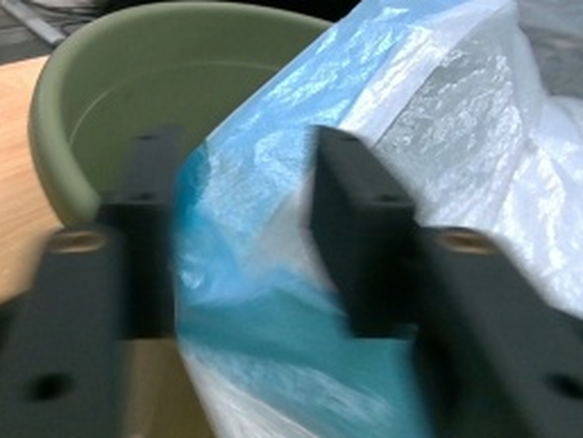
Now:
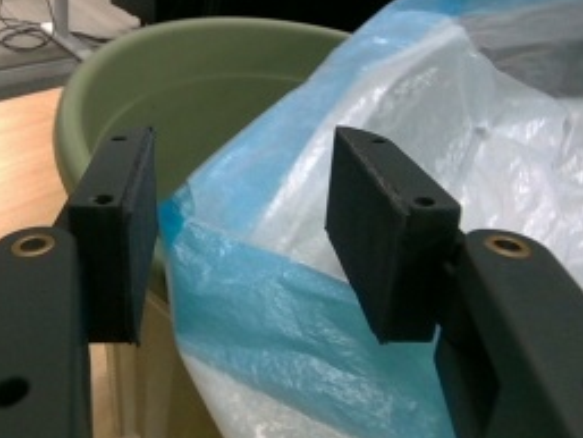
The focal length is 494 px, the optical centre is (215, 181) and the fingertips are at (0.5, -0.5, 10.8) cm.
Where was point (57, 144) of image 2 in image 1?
[33, 132]
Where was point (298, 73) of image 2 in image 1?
[277, 63]
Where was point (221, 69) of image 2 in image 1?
[199, 56]
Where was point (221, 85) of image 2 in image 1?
[198, 72]
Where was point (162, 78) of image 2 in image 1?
[138, 64]
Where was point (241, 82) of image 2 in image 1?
[220, 70]
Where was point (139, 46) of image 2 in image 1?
[117, 30]
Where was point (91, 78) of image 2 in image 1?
[69, 62]
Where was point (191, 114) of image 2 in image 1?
[168, 102]
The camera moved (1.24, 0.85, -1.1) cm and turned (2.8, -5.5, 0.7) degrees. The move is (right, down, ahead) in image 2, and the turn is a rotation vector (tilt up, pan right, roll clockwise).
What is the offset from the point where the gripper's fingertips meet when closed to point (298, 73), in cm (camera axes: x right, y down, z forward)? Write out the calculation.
In image 1: (277, 63)
Lens distortion: small
With the camera's turn undone = (277, 63) rotated by (-2.8, 5.5, -0.7) degrees = (324, 85)
Parallax in x = 324 - 298 = 26 px
Pixels from centre = 324 - 215 = 109 px
Depth = (focal length · move right - pixels from centre · move ahead) / parallax = (494 · 1.24 - 109 · (-1.1)) / 26 = (612.56 - (-119.9)) / 26 = 732.46 / 26 = 28.2 cm
Right of the camera = (x - centre x) · depth / focal length = (298 - 215) · 28.2 / 494 = 4.7 cm
Down from the camera = (y - centre y) · depth / focal length = (73 - 181) · 28.2 / 494 = -6.2 cm
From the fingertips = (right, down, depth) - fingertips = (4.7, -6.2, 28.2) - (0.5, -0.5, 10.8) = (4.2, -5.7, 17.4) cm
Between the fingers? no
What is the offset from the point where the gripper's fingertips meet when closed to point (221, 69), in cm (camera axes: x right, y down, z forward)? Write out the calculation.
In image 1: (199, 56)
Lens distortion: small
With the camera's turn undone = (199, 56) rotated by (-2.8, 5.5, -0.7) degrees = (245, 81)
Parallax in x = 245 - 221 = 24 px
Pixels from centre = 245 - 215 = 30 px
Depth = (focal length · move right - pixels from centre · move ahead) / parallax = (494 · 1.24 - 30 · (-1.1)) / 24 = (612.56 - (-33)) / 24 = 645.56 / 24 = 26.9 cm
Right of the camera = (x - centre x) · depth / focal length = (221 - 215) · 26.9 / 494 = 0.3 cm
Down from the camera = (y - centre y) · depth / focal length = (69 - 181) · 26.9 / 494 = -6.1 cm
From the fingertips = (right, down, depth) - fingertips = (0.3, -6.1, 26.9) - (0.5, -0.5, 10.8) = (-0.2, -5.6, 16.1) cm
Between the fingers? no
